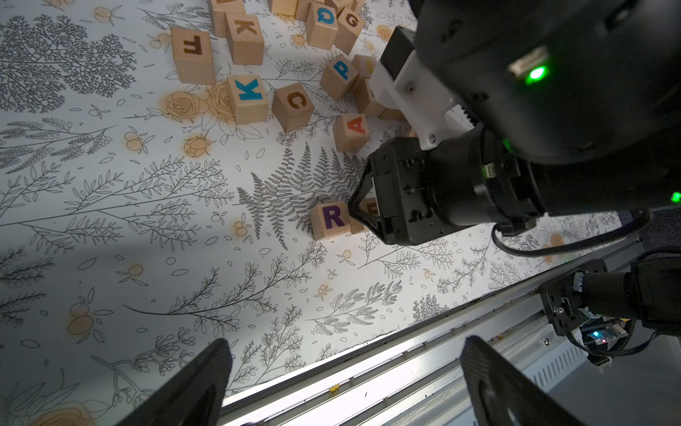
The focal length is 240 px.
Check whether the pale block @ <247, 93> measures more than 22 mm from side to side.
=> Yes.
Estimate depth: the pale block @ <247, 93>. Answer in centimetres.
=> About 21.9 cm.
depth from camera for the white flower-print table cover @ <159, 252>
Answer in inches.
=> About 7.6 in.
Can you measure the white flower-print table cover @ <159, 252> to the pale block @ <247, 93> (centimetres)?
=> About 14.7 cm.
